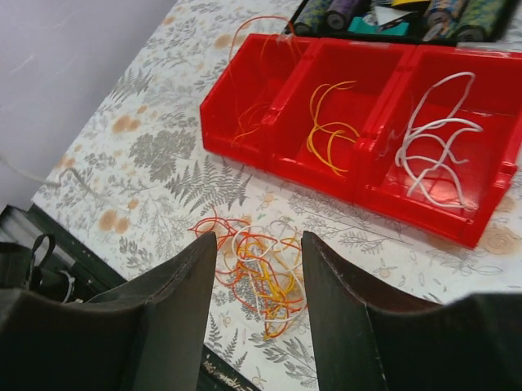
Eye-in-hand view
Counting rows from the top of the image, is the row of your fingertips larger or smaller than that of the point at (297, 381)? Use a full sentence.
The row number is smaller for the fingertips.
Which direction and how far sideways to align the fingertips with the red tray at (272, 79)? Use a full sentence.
The sideways correction needed to align the end effector with the red tray at (272, 79) is 1.8 centimeters right.
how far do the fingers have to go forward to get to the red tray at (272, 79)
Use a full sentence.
In the gripper's forward direction, the gap from the tips to the red tray at (272, 79) measures 39.7 centimeters.
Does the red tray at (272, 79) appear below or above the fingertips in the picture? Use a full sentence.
The red tray at (272, 79) appears above the fingertips in the picture.
